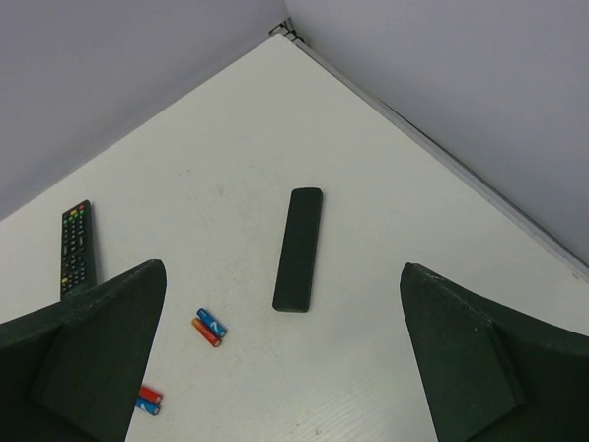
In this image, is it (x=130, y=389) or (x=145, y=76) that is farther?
(x=145, y=76)

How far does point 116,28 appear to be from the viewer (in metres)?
0.595

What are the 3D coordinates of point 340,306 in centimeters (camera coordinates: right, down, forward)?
(4.7, 8.7, 39.5)

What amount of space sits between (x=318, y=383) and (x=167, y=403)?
0.163 m

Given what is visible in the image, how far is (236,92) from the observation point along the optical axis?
631 millimetres

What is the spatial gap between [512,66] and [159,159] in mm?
486

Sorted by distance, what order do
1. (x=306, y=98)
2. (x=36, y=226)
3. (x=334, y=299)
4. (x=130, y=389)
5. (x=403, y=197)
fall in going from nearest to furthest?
(x=130, y=389) → (x=334, y=299) → (x=403, y=197) → (x=306, y=98) → (x=36, y=226)

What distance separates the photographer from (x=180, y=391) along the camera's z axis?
1.318 feet

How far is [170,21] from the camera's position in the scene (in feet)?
2.042

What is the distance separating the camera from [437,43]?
0.384 metres

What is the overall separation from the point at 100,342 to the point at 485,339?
0.305 feet

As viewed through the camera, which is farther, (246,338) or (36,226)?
(36,226)

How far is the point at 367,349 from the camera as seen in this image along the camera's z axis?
0.366m

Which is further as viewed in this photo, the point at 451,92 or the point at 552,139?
the point at 451,92

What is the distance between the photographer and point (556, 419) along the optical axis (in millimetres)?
66

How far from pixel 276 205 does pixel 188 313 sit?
0.165m

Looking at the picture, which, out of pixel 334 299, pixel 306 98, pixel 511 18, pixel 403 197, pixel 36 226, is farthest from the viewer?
pixel 36 226

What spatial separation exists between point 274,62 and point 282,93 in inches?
3.24

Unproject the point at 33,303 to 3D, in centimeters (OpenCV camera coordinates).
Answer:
(-36.6, 11.5, 53.3)

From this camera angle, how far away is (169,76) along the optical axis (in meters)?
0.683

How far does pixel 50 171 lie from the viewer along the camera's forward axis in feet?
2.295

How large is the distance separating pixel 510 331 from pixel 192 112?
629 millimetres

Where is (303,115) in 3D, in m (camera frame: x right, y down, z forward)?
(0.013, -0.149, 0.553)
